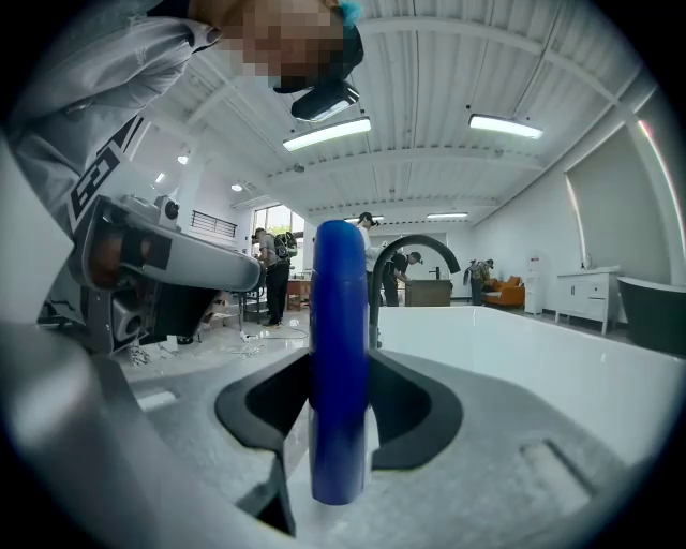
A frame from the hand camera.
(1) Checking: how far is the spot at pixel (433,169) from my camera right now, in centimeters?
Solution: Looks like 262.2 centimeters.
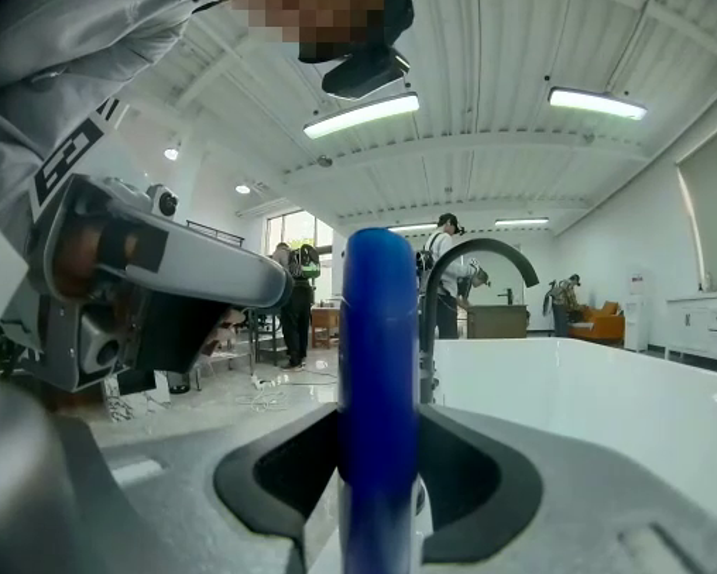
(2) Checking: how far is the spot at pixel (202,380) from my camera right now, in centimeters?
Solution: Looks like 182.3 centimeters.
